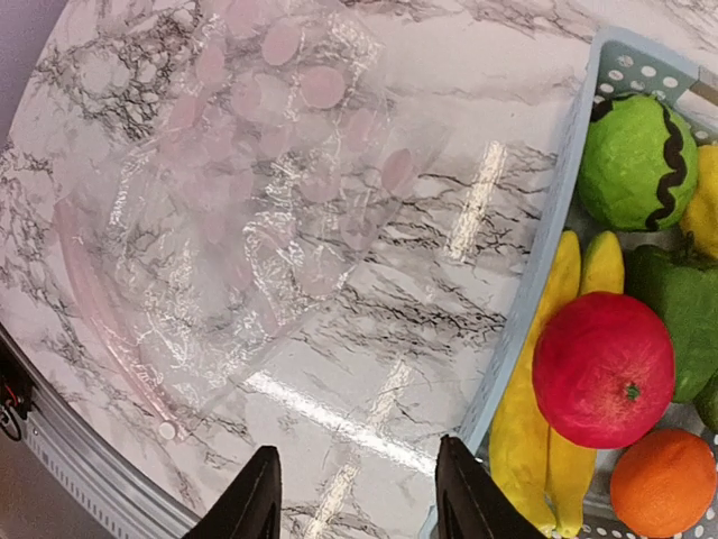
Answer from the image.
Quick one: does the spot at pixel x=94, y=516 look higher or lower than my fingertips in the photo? Lower.
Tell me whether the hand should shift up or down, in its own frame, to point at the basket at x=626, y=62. Up.
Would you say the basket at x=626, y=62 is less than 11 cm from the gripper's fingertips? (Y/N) N.
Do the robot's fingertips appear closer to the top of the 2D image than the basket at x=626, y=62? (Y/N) N.
